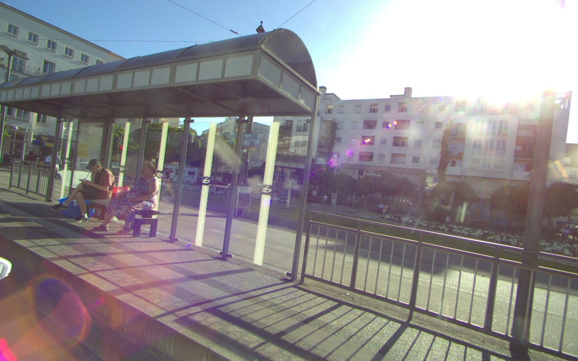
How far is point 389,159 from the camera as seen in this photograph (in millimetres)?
51131

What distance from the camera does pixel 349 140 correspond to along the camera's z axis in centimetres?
5509

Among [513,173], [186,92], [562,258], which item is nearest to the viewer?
[562,258]

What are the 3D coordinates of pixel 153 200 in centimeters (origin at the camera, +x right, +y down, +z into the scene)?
(-256, 21, 555)

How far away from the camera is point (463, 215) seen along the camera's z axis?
28.3 meters

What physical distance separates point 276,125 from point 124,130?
3.88 metres

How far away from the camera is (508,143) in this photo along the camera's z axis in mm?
42157

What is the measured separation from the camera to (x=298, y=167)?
34.8m

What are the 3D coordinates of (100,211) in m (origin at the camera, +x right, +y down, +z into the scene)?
(-4.06, 0.47, 6.36)

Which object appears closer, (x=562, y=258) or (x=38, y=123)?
(x=562, y=258)

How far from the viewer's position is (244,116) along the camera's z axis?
4.68 meters

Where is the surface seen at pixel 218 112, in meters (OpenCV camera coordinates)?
(-1.23, -1.25, 5.08)

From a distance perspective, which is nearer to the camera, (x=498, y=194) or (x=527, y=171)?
(x=498, y=194)

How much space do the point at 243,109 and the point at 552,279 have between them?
166 inches

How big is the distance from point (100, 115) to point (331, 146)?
169 ft

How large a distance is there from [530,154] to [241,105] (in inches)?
1971

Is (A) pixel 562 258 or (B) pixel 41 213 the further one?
(B) pixel 41 213

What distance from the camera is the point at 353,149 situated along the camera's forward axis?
179 feet

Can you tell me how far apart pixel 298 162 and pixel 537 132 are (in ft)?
104

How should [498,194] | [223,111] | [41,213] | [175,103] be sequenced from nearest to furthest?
[223,111] → [175,103] → [41,213] → [498,194]

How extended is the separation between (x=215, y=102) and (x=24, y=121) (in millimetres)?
46233

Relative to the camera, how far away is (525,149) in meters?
44.5

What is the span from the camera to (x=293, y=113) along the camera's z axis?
4227 millimetres
